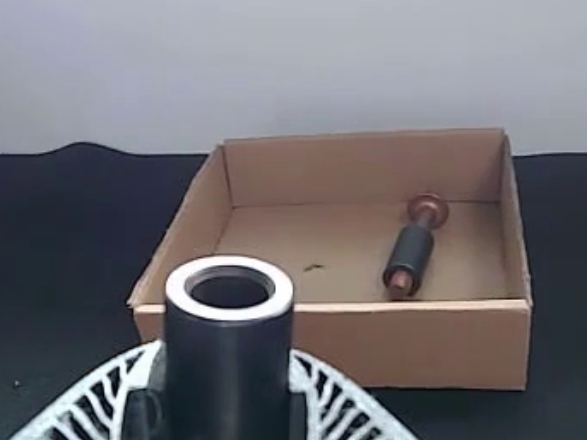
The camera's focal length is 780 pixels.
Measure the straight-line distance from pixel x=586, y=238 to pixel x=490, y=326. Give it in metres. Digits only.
0.137
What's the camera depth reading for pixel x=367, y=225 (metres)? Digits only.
0.427
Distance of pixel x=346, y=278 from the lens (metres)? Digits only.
0.390
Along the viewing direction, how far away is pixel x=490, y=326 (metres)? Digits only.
0.290
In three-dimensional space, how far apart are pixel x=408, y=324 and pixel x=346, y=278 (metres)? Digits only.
0.098
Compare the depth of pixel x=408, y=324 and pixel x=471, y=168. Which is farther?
pixel x=471, y=168
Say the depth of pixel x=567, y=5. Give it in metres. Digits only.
0.425
